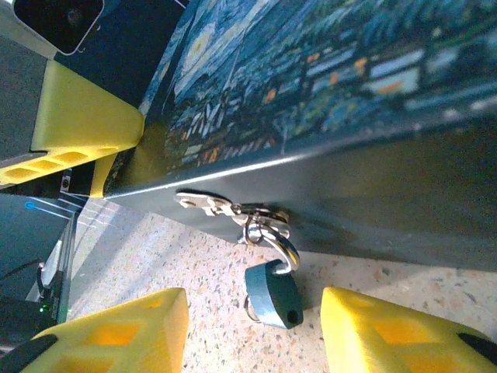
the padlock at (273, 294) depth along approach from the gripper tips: 14 millimetres
